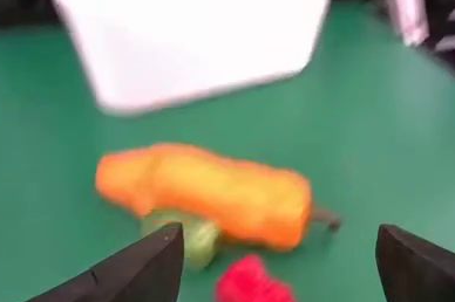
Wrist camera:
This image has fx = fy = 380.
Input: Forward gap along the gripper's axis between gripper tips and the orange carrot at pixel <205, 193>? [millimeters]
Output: 76
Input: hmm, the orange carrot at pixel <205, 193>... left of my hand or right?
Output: left
